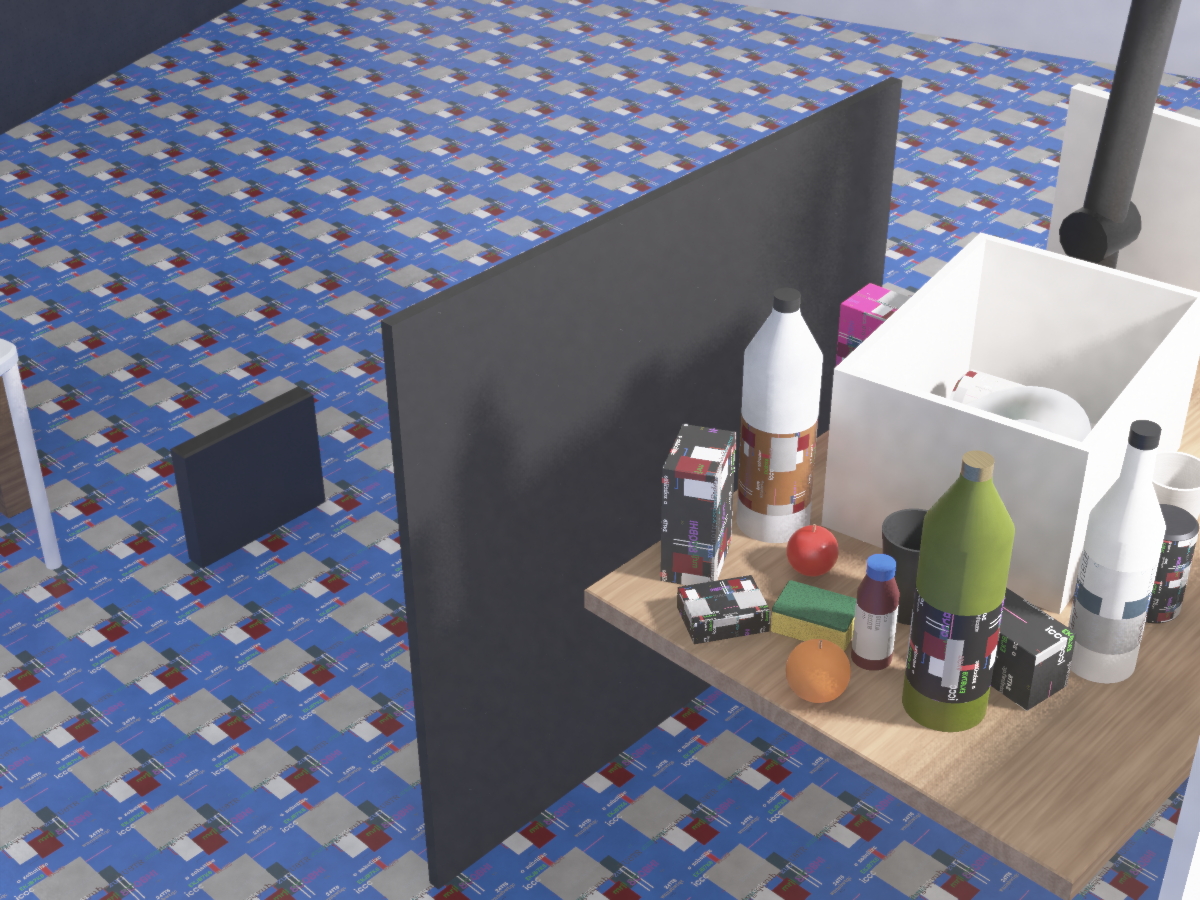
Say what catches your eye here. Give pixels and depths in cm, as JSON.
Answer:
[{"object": "sponge", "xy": [814, 614], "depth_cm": 191.7}, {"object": "box", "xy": [723, 609], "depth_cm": 193.2}]

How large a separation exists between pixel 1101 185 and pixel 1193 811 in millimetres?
1054

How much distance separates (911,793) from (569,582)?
857 mm

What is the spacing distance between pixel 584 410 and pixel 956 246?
2.102m

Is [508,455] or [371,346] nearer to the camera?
[508,455]

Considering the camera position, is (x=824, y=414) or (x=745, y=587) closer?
(x=745, y=587)

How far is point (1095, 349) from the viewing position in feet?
7.314

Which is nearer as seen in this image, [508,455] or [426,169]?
[508,455]

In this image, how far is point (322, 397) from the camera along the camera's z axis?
3699 millimetres

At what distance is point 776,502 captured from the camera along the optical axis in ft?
6.716

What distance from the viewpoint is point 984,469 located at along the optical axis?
1664 millimetres

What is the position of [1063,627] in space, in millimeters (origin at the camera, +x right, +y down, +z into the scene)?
(483, 185, 1835)

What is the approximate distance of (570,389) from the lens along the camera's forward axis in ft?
7.694

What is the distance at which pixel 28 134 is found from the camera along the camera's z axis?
4814 mm

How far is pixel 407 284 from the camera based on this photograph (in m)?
4.102

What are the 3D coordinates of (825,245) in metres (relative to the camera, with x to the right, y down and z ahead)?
(0.342, -0.310, 2.670)

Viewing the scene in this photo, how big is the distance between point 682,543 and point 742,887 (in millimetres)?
815

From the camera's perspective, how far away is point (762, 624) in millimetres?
1938
